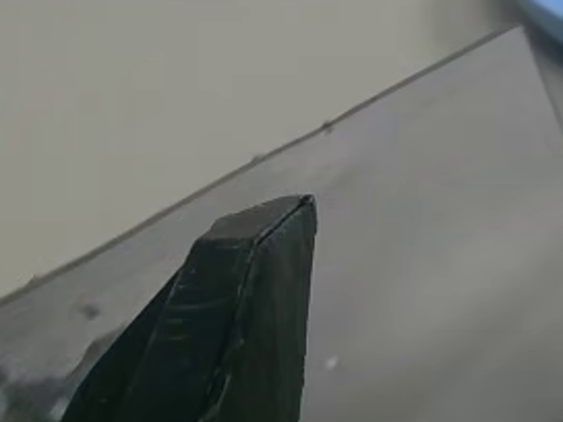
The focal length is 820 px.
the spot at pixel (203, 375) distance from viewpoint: 6.8 cm
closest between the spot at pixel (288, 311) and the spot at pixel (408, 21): the spot at pixel (288, 311)
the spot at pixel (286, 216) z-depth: 9.4 cm
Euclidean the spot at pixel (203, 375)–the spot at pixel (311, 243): 4.1 cm
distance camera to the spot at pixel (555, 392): 16.0 cm
